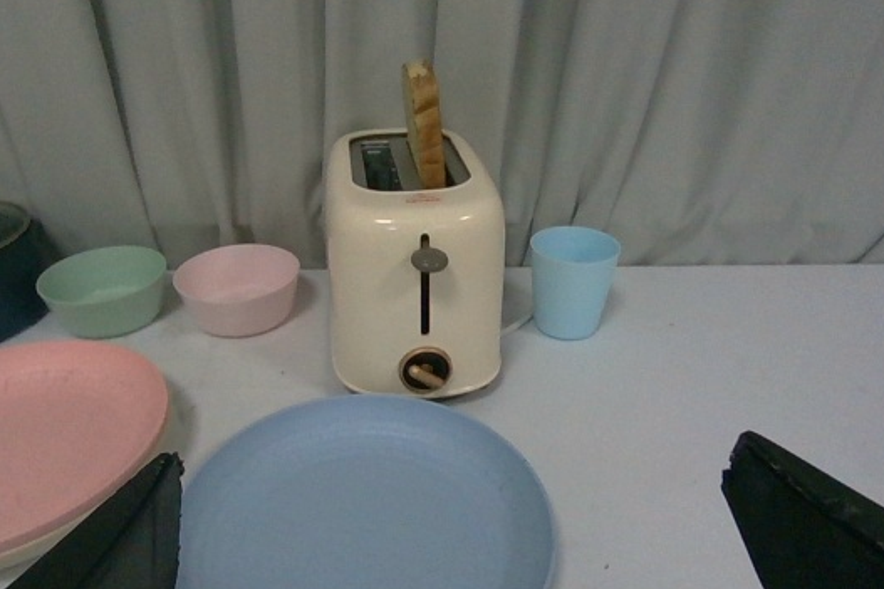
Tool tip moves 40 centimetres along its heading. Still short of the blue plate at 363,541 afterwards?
No
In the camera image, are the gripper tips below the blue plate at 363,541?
No.
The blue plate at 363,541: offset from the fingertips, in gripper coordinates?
The gripper should go 15 millimetres to the left, 257 millimetres down and 204 millimetres forward.
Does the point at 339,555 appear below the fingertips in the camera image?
Yes.
